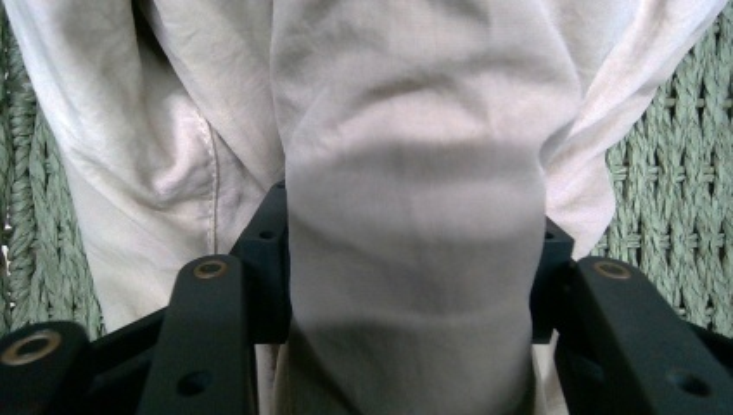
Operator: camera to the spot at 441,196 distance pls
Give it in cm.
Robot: Approximately 7cm
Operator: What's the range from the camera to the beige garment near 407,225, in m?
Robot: Approximately 0.07m
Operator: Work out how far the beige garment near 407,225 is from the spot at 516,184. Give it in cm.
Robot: Approximately 2cm
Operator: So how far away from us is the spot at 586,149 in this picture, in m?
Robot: Approximately 0.11m
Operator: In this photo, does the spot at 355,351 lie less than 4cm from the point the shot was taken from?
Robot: No
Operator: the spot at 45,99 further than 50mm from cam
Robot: Yes
